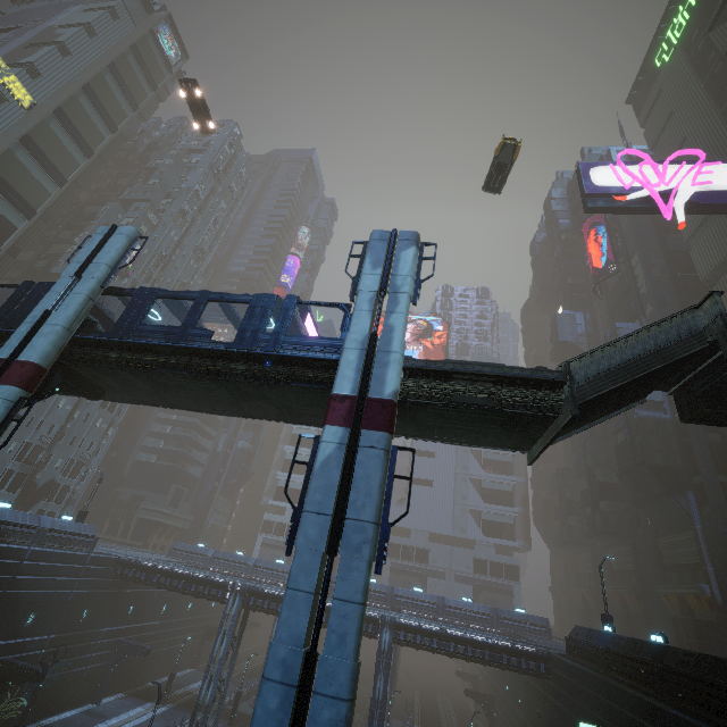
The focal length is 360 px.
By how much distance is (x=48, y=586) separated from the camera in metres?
28.9

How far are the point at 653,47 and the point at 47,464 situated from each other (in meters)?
96.5

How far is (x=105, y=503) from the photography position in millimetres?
61969

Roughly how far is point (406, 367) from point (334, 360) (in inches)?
105

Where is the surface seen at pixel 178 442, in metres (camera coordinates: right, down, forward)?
(-34.53, 14.77, 68.00)

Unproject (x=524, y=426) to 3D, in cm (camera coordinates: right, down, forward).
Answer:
(603, 236, 1363)

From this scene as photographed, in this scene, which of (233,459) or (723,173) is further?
(233,459)

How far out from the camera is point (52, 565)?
29.1 meters

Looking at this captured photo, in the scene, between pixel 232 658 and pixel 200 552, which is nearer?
pixel 232 658

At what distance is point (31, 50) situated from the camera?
44.0m

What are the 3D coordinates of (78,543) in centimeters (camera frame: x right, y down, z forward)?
(-2482, 1570, 3170)

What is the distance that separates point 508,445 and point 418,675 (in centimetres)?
8077

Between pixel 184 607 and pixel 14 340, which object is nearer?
pixel 14 340

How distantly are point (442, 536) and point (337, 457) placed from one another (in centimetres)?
7054

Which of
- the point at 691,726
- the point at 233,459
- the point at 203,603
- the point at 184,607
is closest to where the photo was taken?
the point at 691,726

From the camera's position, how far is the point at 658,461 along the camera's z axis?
123 feet

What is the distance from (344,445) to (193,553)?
49521mm

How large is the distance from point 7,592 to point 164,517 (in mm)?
37115

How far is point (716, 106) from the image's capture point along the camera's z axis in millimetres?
37219

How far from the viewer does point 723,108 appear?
119 feet

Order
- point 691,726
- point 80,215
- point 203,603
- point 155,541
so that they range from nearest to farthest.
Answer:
point 691,726 < point 203,603 < point 80,215 < point 155,541

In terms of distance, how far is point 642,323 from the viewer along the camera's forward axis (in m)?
46.2

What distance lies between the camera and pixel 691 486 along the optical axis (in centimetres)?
3588
